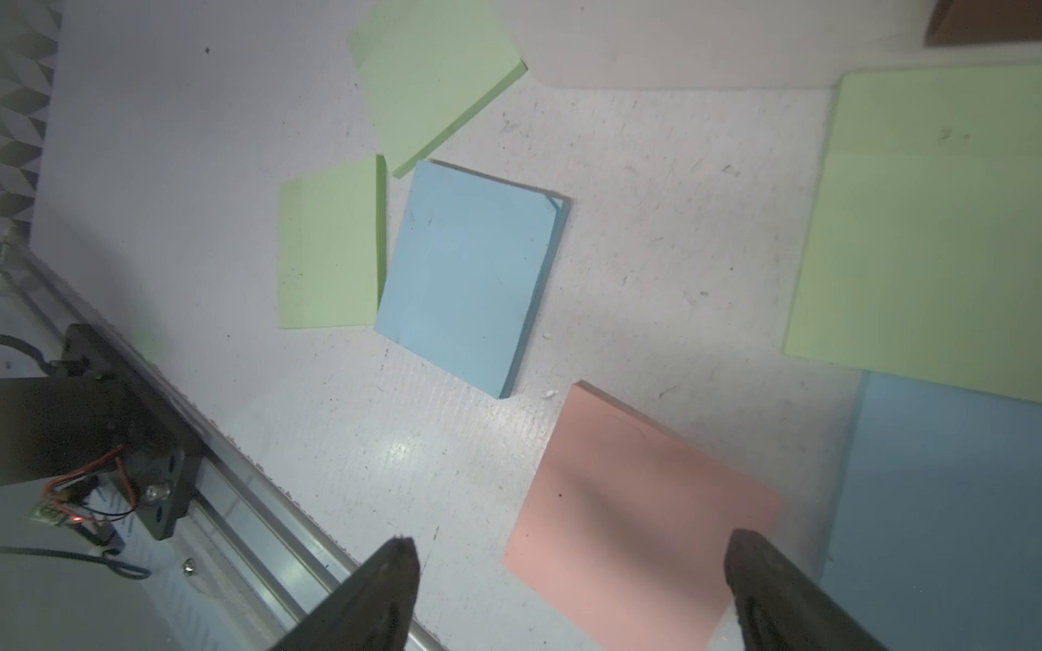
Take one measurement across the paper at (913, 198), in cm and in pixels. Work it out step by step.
Actual span ≈ 7.8 cm
Edges: (913, 71), (913, 377)
Span in the image = 377 - 71 = 306 px
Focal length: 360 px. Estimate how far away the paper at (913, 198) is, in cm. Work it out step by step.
Distance = focal length * actual span / span in the image = 360 * 7.8 / 306 = 9.2 cm
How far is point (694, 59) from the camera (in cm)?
12.1
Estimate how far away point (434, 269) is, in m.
0.163
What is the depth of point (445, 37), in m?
0.162
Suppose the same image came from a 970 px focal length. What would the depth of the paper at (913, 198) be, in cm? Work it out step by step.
Distance = focal length * actual span / span in the image = 970 * 7.8 / 306 = 24.7 cm
